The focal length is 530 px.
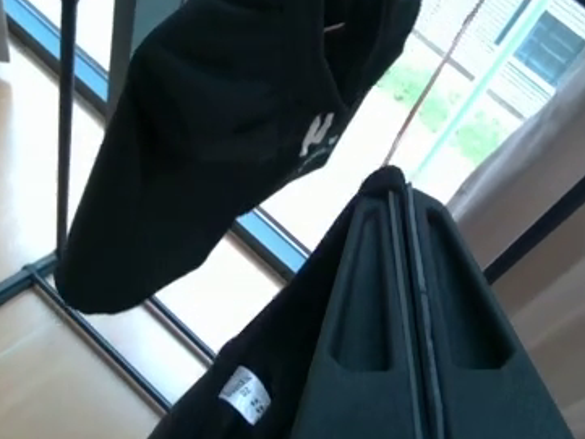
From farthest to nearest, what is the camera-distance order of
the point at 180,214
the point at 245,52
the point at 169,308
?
the point at 169,308
the point at 180,214
the point at 245,52

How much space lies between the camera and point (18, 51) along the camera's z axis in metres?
1.631

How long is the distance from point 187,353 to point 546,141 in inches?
37.56

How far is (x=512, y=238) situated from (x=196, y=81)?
0.507m

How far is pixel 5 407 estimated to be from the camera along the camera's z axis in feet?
3.684

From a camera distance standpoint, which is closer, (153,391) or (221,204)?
(221,204)

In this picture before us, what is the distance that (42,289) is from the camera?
4.170 ft

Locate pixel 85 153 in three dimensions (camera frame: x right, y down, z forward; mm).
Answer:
(-557, -180, 1501)

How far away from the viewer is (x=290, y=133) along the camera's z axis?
22.86 inches

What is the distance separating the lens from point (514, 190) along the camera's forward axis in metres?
0.724

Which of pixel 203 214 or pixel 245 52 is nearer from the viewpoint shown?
pixel 245 52

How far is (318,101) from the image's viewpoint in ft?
1.816

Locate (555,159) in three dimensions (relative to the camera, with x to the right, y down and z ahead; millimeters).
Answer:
(351, -80, 662)

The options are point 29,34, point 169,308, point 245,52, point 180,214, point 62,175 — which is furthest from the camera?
point 29,34

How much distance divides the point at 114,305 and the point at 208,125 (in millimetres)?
301

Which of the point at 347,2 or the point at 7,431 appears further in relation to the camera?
the point at 7,431

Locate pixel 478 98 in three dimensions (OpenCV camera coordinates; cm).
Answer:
(33.3, -21.7, 90.3)

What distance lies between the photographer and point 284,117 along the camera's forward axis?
0.553m

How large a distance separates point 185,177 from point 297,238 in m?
0.905

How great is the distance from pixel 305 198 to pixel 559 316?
2.612 ft

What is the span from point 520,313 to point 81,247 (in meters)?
0.646

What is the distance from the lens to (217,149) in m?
0.538

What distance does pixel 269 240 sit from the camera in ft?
4.751
